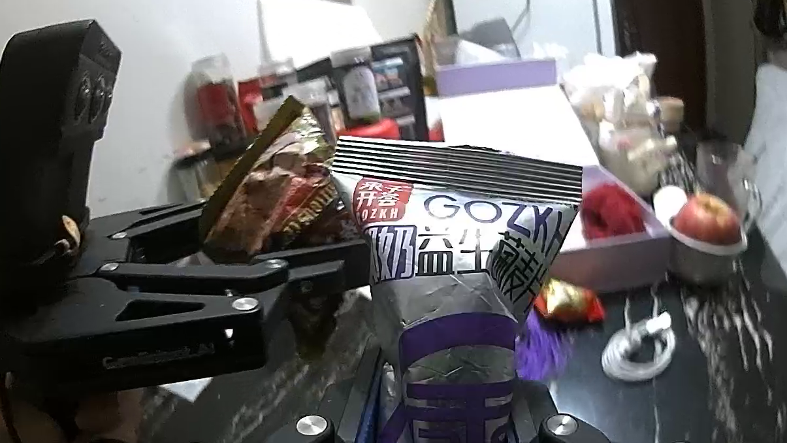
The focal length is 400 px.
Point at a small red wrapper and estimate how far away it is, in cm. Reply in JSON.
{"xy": [569, 302], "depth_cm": 34.3}
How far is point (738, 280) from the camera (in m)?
0.35
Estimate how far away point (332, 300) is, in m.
0.15
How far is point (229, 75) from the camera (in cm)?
49.2
